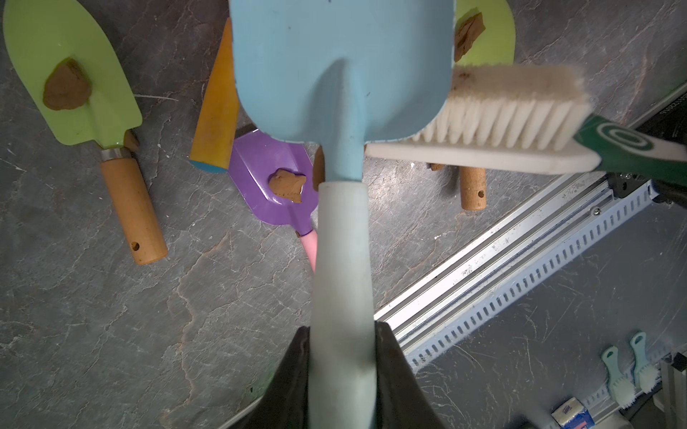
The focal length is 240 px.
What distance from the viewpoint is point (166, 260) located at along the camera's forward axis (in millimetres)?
233

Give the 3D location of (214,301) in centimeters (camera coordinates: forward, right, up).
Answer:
(25.6, -13.7, -9.6)

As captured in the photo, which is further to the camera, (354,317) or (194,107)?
(194,107)

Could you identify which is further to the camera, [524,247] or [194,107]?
[524,247]

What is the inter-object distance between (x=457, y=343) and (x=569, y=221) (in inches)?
8.46

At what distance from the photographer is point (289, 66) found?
0.084 m

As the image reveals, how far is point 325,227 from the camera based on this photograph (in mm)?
69

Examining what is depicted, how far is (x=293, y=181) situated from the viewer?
0.220 meters

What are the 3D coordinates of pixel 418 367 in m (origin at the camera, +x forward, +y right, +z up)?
(0.345, 0.108, -0.219)

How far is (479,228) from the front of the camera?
0.293 m

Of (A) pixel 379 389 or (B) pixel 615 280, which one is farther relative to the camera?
(B) pixel 615 280

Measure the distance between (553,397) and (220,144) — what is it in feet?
2.166

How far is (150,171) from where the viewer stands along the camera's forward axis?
0.207 m

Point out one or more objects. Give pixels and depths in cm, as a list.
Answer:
- blue trowel (335, 75): 8.3 cm

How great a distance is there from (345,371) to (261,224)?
0.198 metres

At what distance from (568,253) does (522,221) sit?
105 mm

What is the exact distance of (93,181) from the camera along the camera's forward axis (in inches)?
7.91

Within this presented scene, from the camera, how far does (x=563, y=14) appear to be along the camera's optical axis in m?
0.233
